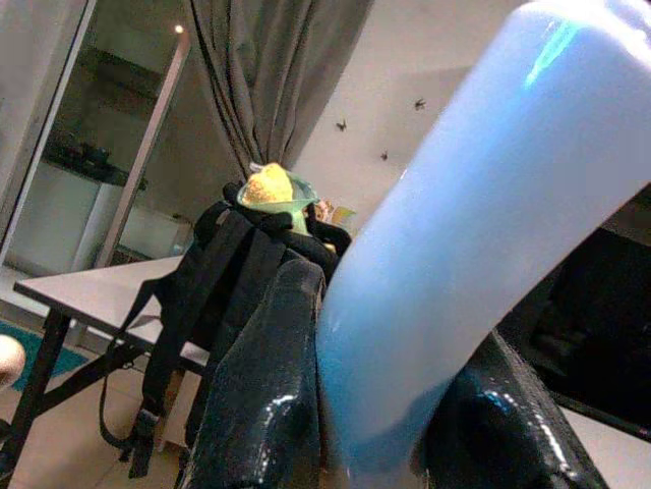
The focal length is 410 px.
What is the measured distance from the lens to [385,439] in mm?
63

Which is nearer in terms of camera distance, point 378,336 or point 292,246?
point 378,336

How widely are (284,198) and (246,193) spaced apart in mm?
54

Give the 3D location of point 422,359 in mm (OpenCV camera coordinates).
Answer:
(14, 17, 59)

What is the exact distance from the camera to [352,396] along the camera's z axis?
0.201 feet

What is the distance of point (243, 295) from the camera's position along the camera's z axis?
21.69 inches

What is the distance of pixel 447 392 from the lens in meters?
0.06

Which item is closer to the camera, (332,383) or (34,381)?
(332,383)

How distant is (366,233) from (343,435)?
3.1 cm

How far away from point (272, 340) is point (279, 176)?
562 millimetres

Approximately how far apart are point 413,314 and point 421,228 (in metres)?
0.01

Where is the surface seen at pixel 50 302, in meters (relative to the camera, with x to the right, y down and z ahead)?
(-0.462, 0.104, 0.689)

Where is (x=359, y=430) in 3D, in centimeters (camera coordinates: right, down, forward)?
(0.5, 2.9, 6.3)

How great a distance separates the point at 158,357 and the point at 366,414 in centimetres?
57.3

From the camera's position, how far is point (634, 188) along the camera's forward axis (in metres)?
0.07

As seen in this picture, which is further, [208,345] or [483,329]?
[208,345]

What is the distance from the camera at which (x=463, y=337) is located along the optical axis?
0.06 m

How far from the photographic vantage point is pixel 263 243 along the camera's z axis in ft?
1.87

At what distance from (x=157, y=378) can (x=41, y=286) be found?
1.044ft

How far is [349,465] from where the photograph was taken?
65 millimetres

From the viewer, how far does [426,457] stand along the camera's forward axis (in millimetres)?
66
